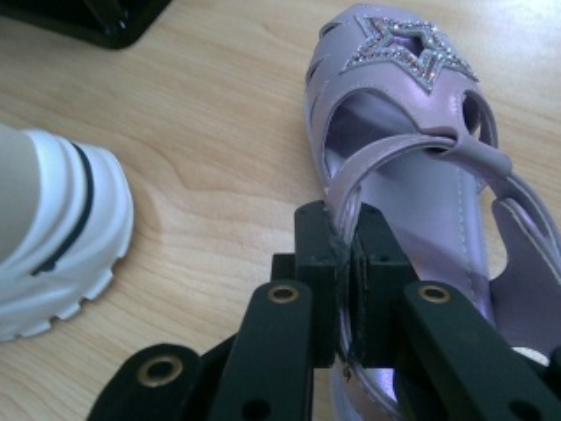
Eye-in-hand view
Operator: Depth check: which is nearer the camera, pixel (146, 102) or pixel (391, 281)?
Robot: pixel (391, 281)
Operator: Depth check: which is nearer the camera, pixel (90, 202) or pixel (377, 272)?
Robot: pixel (377, 272)
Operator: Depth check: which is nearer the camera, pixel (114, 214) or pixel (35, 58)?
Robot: pixel (114, 214)
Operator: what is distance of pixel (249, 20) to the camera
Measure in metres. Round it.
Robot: ~0.23 metres
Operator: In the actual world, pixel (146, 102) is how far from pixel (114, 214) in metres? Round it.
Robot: ~0.08 metres
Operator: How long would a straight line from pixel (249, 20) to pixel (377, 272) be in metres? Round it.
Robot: ~0.20 metres
